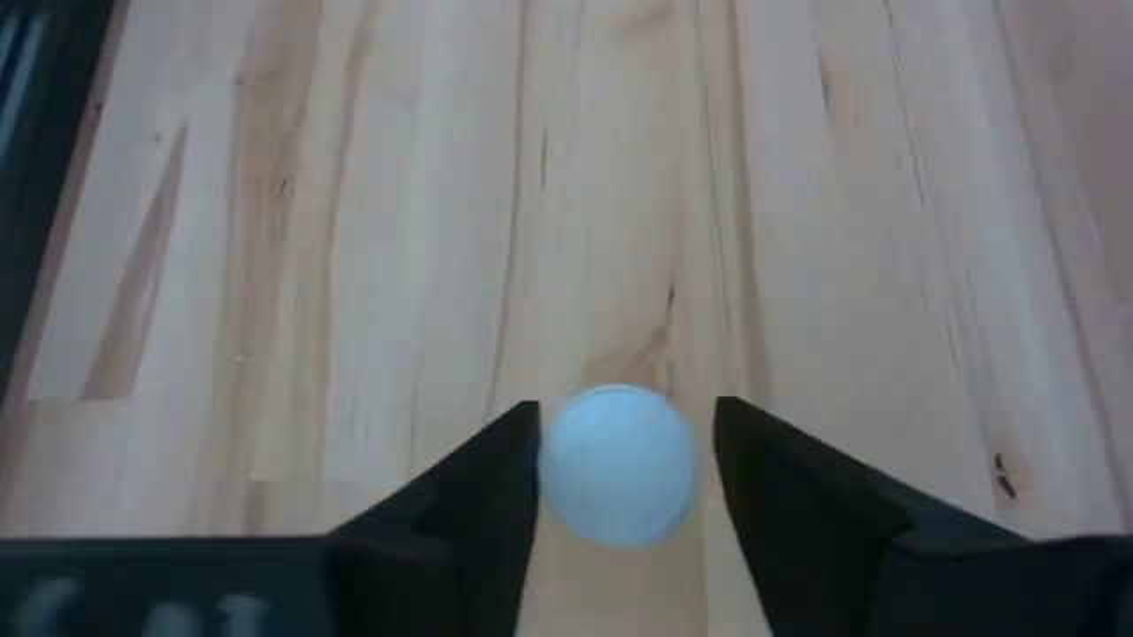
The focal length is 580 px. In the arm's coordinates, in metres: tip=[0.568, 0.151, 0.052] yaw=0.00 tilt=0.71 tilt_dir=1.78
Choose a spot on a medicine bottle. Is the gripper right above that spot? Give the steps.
Medicine bottle: pixel (616, 464)
Spot straight below the gripper: (625, 424)
Gap right in the image ≈ 0.000 m
Gap up in the image ≈ -0.009 m
Image right, in the arm's axes = (cos(yaw), sin(yaw)) = (cos(0.00), sin(0.00)) = (1.000, 0.000)
Image up, in the arm's axes = (-sin(yaw), cos(yaw)) = (0.000, 1.000)
Move = gap right × image right + gap up × image up = 0.000 × (1.000, 0.000) + (-0.009) × (0.000, 1.000) = (0.000, -0.009) m
New position = tip + move = (0.568, 0.151) + (0.000, -0.009) = (0.568, 0.142) m
Distance to move = √(0.000² + (-0.009)²) = 0.009 m
Lined up (within 0.02 m)? 0.009 < 0.02, so yes
